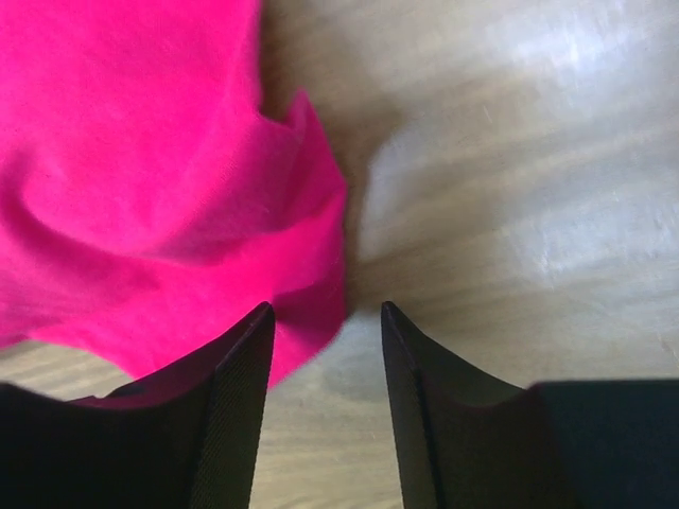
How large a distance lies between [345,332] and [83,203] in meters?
0.102

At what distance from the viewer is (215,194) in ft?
0.396

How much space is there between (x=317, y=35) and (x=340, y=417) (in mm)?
144

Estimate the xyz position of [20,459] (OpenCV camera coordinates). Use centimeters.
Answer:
(-3.0, 1.9, 3.9)

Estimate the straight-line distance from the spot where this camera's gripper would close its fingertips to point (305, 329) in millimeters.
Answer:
13

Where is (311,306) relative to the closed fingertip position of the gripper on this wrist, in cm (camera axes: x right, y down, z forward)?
(-0.5, -0.2, 0.0)

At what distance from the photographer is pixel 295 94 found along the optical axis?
5.44 inches

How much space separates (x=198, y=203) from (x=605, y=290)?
0.127 m

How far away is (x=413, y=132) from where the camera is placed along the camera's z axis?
13.1 centimetres

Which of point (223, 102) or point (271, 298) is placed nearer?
point (223, 102)

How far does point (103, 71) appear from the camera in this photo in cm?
12.9

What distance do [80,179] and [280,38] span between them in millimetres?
81

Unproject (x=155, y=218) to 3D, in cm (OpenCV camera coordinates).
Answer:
(-5.9, -1.2, 13.0)

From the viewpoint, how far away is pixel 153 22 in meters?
0.124

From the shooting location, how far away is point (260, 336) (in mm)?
123

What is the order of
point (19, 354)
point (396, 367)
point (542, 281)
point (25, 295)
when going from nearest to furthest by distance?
point (396, 367) < point (542, 281) < point (25, 295) < point (19, 354)

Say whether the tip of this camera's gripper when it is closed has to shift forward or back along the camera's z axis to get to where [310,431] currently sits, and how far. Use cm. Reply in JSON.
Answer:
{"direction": "forward", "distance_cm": 3.2}

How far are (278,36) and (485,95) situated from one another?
0.224 feet

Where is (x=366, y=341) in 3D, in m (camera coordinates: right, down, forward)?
(0.009, 0.033, 0.159)

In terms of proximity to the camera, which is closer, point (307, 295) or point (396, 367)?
point (396, 367)

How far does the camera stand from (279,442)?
18.9 centimetres

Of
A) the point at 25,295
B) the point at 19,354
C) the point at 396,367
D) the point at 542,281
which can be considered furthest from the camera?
the point at 19,354

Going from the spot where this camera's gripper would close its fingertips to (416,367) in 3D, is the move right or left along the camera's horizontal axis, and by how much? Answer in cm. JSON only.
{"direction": "right", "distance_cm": 2.2}

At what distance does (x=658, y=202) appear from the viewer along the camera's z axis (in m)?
0.117

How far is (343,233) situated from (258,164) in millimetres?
42

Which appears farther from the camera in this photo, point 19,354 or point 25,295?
point 19,354

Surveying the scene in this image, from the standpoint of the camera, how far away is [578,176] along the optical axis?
4.77 inches
